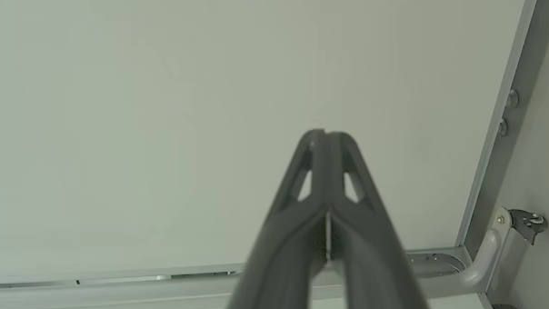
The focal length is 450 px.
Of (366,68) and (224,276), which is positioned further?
(224,276)

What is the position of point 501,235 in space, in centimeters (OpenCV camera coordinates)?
(42.1, 15.2, 81.7)

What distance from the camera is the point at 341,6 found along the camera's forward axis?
672 millimetres

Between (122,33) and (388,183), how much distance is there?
563 millimetres

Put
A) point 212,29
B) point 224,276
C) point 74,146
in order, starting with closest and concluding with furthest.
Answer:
point 212,29
point 74,146
point 224,276

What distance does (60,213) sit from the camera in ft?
3.011

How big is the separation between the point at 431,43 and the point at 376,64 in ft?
0.316

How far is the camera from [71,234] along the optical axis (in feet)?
3.142

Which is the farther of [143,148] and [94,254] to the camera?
[94,254]

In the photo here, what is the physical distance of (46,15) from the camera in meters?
0.671

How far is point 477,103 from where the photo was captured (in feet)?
2.569

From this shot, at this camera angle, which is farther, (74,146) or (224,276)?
(224,276)

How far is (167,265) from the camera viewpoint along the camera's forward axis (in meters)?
1.025

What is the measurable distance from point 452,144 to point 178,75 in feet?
1.712

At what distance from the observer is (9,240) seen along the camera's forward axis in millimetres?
960

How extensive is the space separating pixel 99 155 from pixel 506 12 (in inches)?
29.22

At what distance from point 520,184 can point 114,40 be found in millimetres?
791

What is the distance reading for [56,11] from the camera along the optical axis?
0.667 metres

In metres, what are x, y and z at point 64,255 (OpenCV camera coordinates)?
(-0.437, 0.209, 0.995)

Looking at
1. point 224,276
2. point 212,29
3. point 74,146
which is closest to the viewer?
point 212,29

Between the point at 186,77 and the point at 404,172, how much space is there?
457 millimetres

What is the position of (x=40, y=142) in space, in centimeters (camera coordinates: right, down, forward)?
(-40.5, -2.3, 81.0)

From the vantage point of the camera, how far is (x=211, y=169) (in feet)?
2.828
